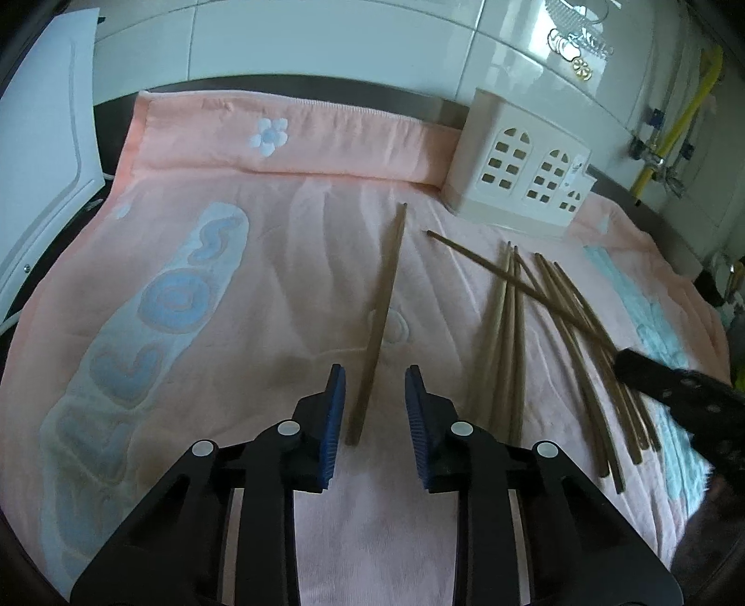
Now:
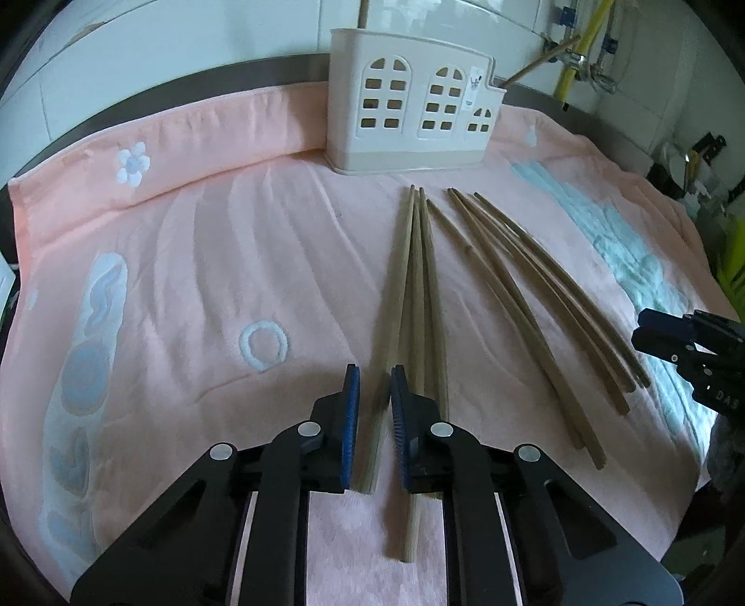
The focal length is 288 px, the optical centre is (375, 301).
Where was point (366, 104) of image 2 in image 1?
[491, 162]
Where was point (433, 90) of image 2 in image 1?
[544, 166]
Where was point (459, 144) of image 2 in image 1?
[549, 217]
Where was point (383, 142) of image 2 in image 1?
[494, 198]
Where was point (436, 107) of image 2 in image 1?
[542, 181]
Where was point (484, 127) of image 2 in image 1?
[572, 208]
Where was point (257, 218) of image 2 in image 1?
[384, 226]
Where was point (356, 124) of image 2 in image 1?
[478, 176]
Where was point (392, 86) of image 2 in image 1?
[515, 154]
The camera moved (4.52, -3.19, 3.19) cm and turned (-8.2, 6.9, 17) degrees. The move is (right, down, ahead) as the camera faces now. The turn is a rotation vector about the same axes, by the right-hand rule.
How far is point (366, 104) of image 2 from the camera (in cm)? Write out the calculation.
In image 1: (491, 162)
Lens distortion: too large to triangulate
Depth ≈ 20.5 cm
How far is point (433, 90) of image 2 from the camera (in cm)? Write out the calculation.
In image 1: (544, 166)
Lens distortion: too large to triangulate
Depth ≈ 20.7 cm
